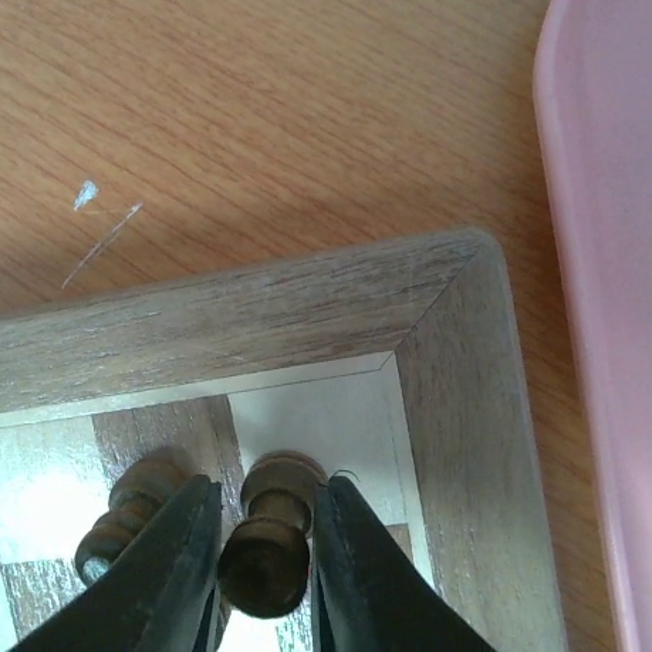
> how much do we shift the wrist sideways to center the fingers on the pink tray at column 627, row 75
Report lengths in cm.
7.1cm to the right
> vertical offset of the pink tray from the tool axis in the gripper frame, in cm?
6.6cm up
> How far is the pink tray from me, looking through this camera, in cm?
Around 11.1cm
